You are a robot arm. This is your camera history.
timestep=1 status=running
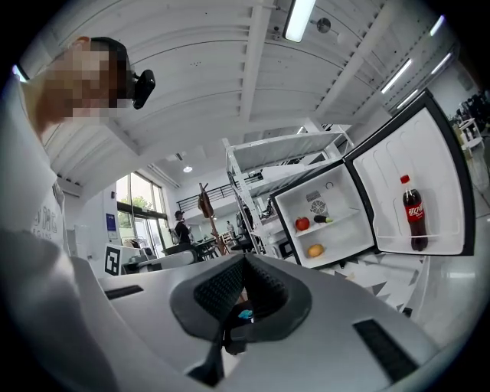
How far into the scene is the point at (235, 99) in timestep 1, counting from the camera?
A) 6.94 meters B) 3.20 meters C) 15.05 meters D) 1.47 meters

D

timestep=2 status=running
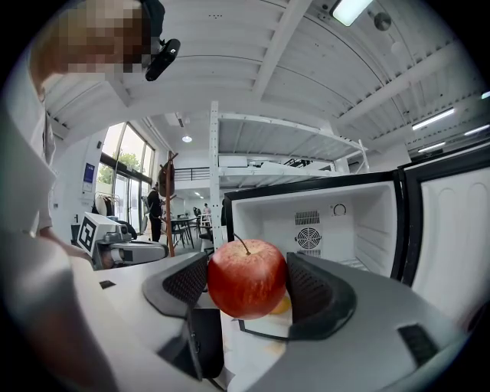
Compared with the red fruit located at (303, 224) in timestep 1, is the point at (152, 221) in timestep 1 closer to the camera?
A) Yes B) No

B

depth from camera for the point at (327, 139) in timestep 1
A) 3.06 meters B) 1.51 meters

B

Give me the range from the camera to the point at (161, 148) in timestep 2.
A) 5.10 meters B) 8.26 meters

A

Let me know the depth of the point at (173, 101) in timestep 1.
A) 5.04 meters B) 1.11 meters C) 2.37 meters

B

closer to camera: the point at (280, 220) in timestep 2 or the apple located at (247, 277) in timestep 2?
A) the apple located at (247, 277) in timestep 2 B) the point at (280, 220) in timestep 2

A

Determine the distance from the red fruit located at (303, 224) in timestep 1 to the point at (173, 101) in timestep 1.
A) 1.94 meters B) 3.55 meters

A

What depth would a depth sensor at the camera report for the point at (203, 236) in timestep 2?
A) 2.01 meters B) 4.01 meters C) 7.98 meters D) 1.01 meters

A

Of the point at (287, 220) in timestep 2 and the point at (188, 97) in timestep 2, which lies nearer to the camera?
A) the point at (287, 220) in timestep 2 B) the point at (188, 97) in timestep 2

A

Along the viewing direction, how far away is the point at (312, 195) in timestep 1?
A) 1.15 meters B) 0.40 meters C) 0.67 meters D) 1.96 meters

C

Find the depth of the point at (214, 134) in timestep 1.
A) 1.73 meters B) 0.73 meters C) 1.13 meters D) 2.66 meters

A

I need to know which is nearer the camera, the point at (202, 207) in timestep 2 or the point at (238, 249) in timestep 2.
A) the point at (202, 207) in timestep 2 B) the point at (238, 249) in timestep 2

B

